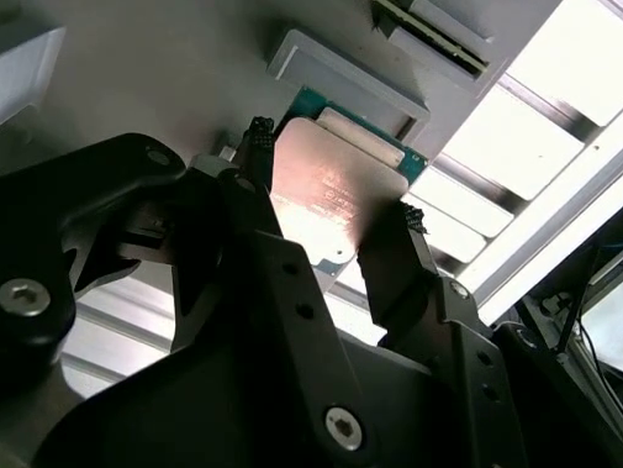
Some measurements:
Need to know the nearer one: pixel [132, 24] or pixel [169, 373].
pixel [169, 373]
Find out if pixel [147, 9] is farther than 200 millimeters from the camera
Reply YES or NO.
NO
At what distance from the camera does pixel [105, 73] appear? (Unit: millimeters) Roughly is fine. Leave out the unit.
173
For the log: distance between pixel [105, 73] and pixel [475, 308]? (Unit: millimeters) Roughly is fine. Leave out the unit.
147
